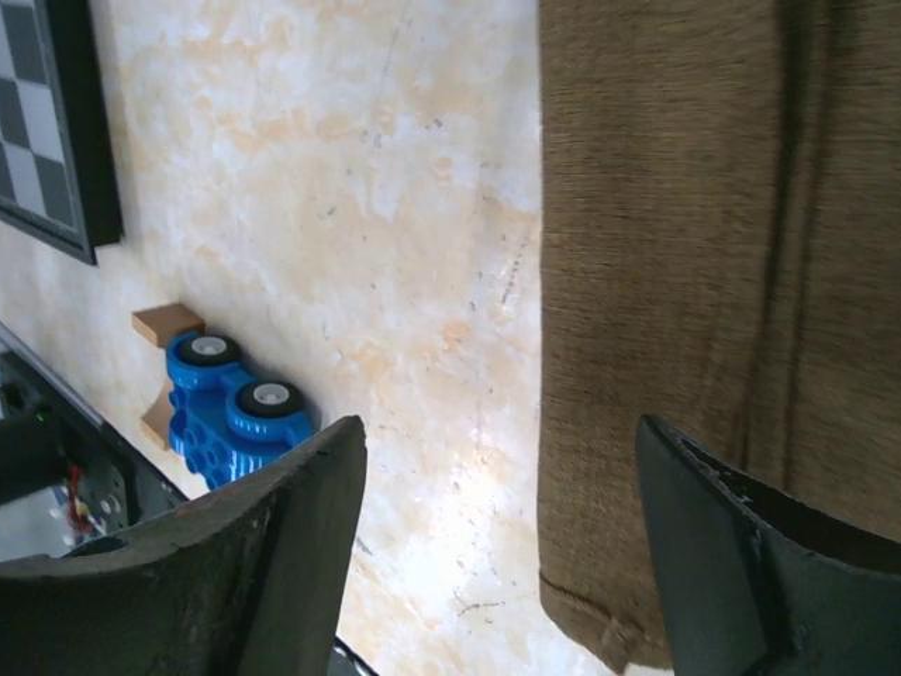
Operator check: the blue toy left or right of TCP?
a. left
b. right
Answer:
a.
which way to nudge the arm for the cloth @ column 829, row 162, left or right
a. right
b. left
Answer:
a.
distance from camera to the cloth?
a. 135 millimeters
b. 79 millimeters
Answer:
a.
What advance is still needed to bring the fingertips level with the blue toy?
a. 191 millimeters
b. 90 millimeters
c. 131 millimeters
d. 62 millimeters
Answer:
d.
